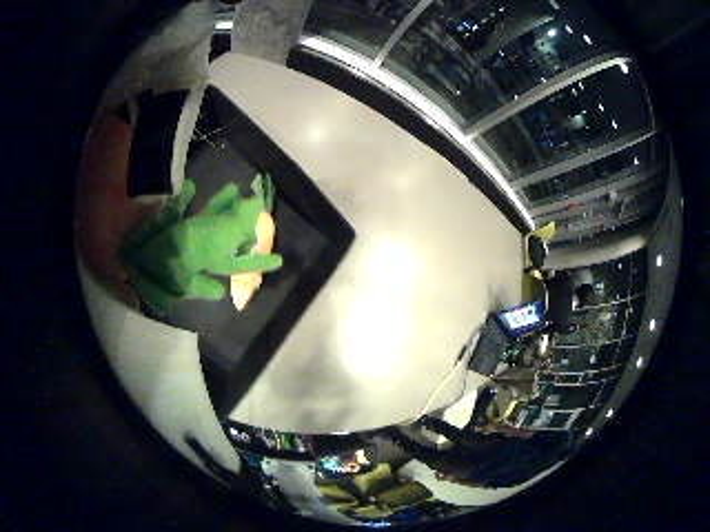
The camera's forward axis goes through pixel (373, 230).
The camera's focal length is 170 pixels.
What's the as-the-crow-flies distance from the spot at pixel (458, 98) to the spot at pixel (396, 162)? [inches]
89.7

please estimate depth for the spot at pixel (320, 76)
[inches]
53.9

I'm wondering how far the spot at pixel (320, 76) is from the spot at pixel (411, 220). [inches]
77.1

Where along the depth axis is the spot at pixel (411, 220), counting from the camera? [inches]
18.1

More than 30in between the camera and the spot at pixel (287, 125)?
No.

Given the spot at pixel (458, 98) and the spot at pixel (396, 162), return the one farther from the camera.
spot at pixel (458, 98)

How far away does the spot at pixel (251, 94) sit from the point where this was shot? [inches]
11.6

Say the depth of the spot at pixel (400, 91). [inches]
47.2

